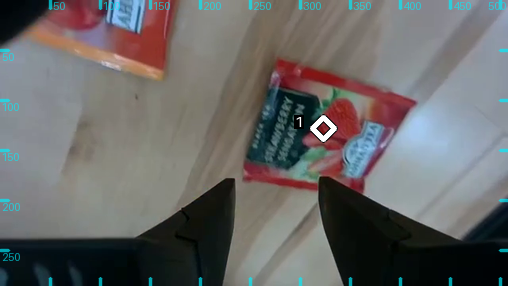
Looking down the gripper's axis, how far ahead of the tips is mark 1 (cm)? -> 3.5cm
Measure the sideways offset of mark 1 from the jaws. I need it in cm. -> 2.6cm to the right
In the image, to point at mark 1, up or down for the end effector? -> up
